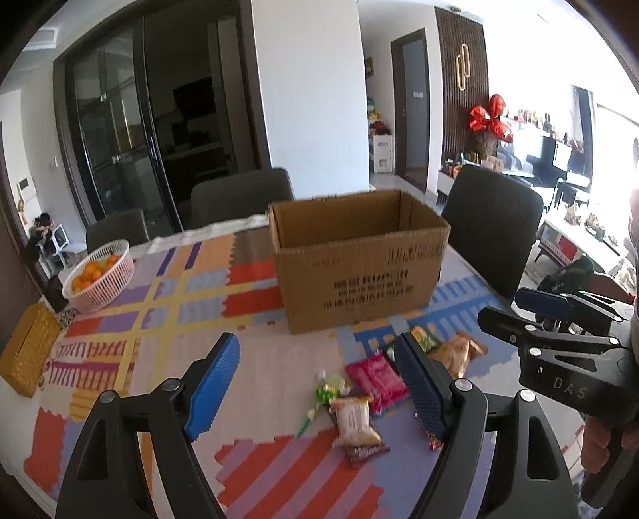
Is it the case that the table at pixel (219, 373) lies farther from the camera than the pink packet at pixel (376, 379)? No
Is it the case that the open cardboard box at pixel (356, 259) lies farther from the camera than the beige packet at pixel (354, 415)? Yes
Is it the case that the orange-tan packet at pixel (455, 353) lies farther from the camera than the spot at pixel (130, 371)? No
